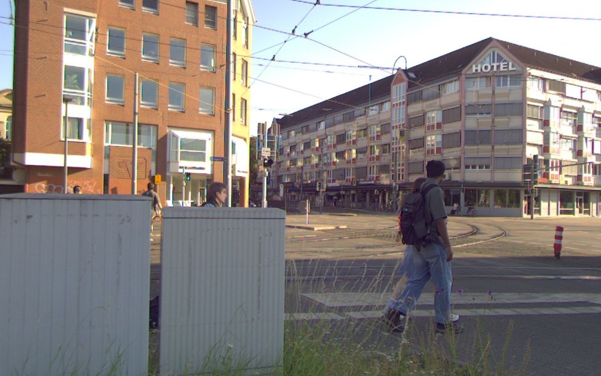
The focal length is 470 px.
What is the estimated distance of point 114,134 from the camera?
33288 mm

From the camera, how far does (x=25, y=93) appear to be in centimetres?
2947

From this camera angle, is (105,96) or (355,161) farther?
(355,161)

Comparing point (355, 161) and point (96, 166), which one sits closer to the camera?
point (96, 166)

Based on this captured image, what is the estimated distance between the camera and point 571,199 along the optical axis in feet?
194

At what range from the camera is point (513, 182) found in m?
53.9

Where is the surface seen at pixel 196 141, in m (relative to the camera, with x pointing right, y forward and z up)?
(-7.90, 35.61, 3.40)

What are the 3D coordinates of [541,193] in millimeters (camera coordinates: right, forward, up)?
(28685, 56025, -632)

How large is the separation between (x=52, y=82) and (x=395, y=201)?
31151 mm

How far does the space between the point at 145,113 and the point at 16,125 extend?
812 centimetres

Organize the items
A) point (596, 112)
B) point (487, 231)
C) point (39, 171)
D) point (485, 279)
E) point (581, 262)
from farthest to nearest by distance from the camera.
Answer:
point (596, 112) > point (39, 171) > point (487, 231) > point (581, 262) > point (485, 279)

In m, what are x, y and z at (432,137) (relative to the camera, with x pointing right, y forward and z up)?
(16.73, 59.76, 6.24)

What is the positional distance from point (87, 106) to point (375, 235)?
23.5 meters

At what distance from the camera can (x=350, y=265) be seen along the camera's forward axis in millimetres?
9904

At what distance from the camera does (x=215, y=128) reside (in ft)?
121

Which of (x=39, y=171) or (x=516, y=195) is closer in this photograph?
(x=39, y=171)

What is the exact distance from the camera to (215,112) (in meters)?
36.8

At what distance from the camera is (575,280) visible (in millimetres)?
8388

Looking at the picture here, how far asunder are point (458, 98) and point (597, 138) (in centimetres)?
2126

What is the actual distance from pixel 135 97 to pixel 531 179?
4080cm

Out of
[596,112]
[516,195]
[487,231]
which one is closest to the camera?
[487,231]

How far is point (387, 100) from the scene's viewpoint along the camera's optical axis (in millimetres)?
68426

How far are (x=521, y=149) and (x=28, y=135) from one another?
48407 mm
